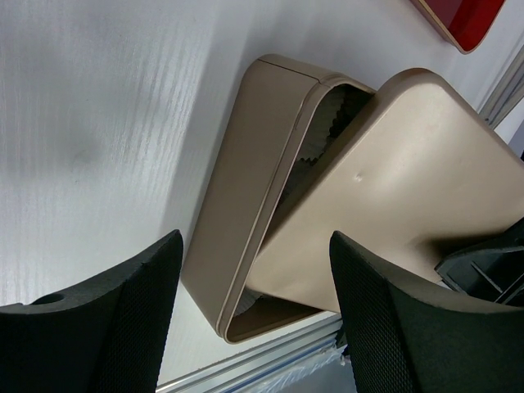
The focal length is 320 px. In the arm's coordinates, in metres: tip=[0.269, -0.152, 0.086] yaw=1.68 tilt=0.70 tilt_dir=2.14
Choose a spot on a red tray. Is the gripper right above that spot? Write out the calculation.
Red tray: pixel (463, 20)
Spot straight below the gripper: (186, 177)
Gap right in the picture ≈ 0.289 m
Gap up in the picture ≈ 0.072 m
Picture right, in the arm's axes = (cos(yaw), sin(yaw)) = (cos(1.68), sin(1.68)) = (-0.109, 0.994)
Picture up, in the arm's axes = (-sin(yaw), cos(yaw)) = (-0.994, -0.109)
Move = gap right · picture right + gap up · picture up = 0.289 · (-0.109, 0.994) + 0.072 · (-0.994, -0.109) = (-0.103, 0.279) m
New position = tip + move = (0.269, -0.152) + (-0.103, 0.279) = (0.166, 0.127) m
Length of the move = √((-0.103)² + 0.279²) = 0.297 m
Lined up (within 0.02 m)? 0.297 ≥ 0.02, so no
